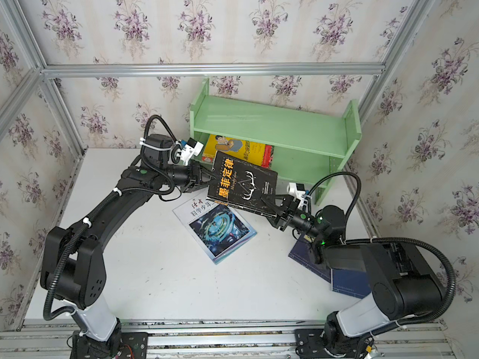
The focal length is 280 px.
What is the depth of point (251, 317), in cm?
79.7
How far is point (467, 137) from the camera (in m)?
0.72
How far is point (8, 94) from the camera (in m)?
0.83
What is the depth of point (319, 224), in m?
0.71
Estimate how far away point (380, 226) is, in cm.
105.8
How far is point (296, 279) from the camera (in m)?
0.87
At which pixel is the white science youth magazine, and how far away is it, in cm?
(221, 231), 96.9 cm
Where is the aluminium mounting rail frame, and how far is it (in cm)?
(424, 345), 75.5 cm
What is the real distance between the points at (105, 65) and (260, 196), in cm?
74.2
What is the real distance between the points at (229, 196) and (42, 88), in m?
0.78
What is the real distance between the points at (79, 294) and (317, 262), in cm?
56.4
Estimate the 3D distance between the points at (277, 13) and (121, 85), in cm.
61.9
